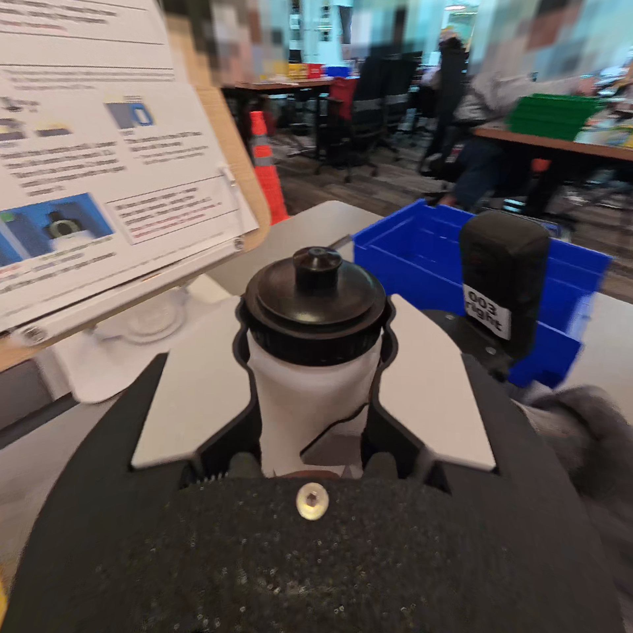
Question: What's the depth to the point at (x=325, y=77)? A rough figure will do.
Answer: I'd say 279 centimetres.

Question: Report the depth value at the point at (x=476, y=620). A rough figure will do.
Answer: I'd estimate 4 centimetres.

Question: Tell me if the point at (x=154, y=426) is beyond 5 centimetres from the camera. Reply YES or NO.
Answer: YES

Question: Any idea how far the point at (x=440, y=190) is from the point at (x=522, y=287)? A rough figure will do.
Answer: Looks like 298 centimetres.

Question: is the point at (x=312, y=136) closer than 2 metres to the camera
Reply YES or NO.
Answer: NO

